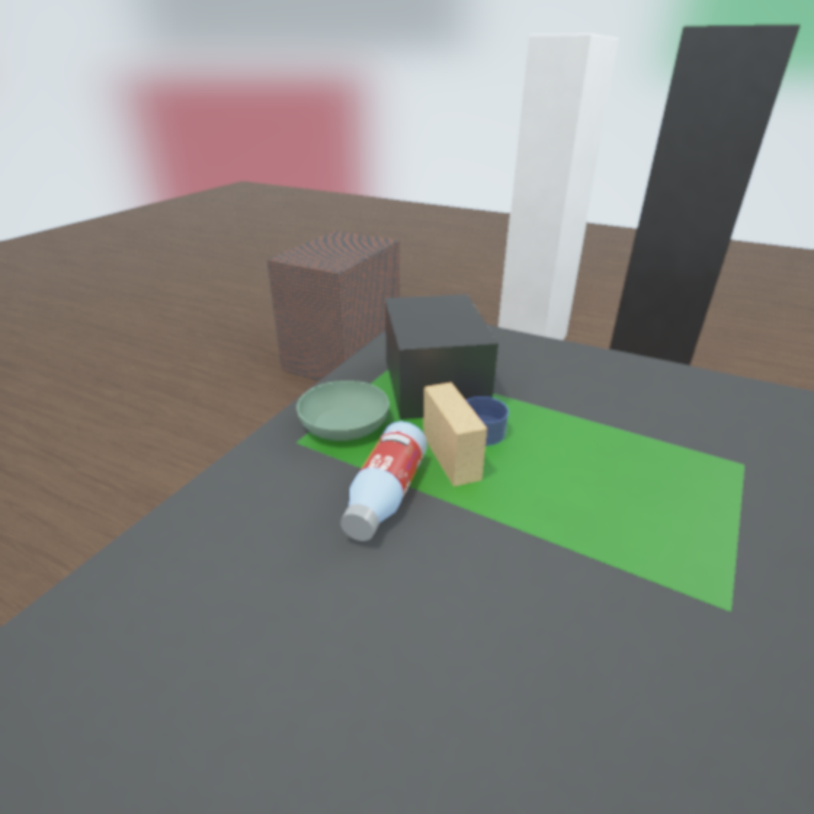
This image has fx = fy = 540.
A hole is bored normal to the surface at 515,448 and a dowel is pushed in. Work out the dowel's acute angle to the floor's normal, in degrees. ~0°
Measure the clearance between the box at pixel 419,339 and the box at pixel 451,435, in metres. ~0.030 m
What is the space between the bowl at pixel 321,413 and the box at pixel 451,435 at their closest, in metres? ~0.043 m
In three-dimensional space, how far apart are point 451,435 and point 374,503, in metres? ~0.105 m
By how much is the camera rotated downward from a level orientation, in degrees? ~33°
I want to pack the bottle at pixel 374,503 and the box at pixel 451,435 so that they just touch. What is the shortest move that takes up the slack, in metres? ~0.013 m
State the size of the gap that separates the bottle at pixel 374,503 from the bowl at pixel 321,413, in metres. ~0.024 m
